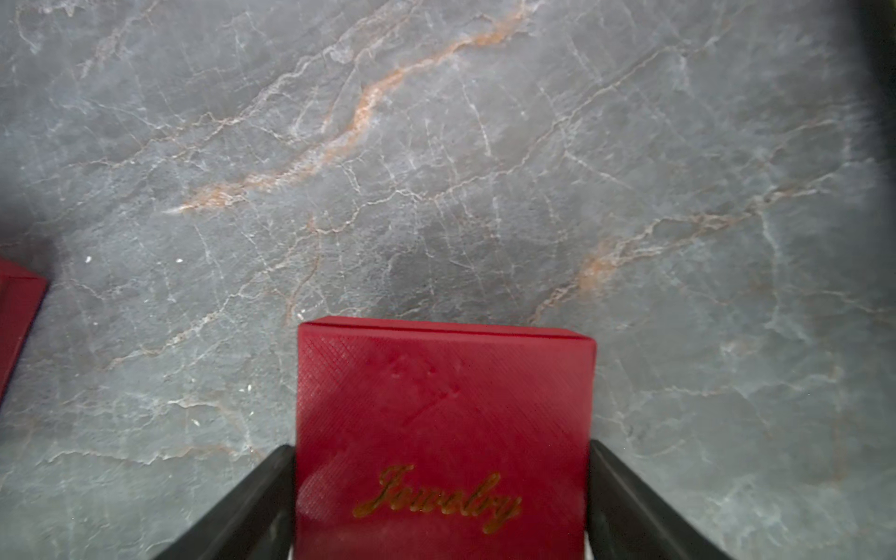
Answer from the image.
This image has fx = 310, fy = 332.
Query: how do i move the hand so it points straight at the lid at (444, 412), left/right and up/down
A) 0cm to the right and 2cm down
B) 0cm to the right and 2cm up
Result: B)
